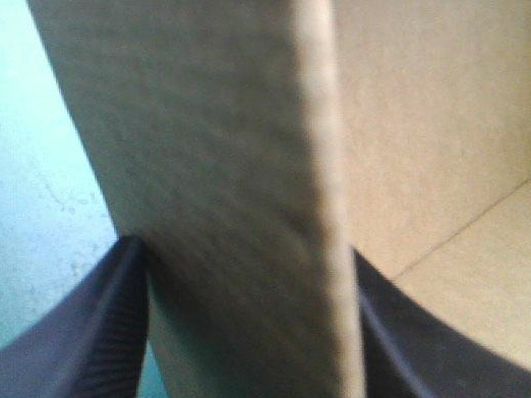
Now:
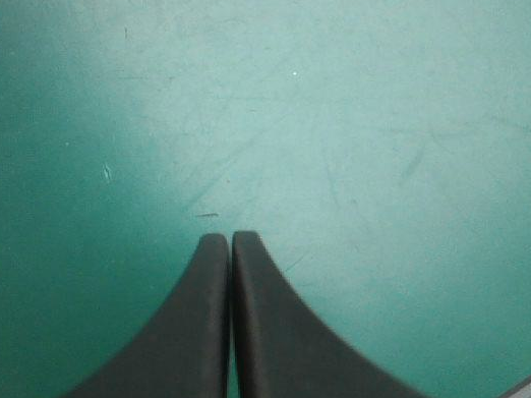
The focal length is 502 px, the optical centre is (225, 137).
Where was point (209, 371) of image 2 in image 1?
on the gripper
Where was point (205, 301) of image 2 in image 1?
on the gripper
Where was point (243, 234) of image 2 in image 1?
moved
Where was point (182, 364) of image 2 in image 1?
on the gripper
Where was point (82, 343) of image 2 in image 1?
out of view
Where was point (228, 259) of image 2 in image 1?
on the gripper
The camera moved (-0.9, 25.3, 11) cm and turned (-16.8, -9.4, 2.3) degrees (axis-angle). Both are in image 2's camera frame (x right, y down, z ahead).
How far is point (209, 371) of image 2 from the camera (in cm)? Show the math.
Match in image 1: it moves with the camera, so can't triangulate
Depth: about 6.6 cm
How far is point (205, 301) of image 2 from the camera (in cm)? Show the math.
Match in image 1: it moves with the camera, so can't triangulate
Depth: about 8.6 cm
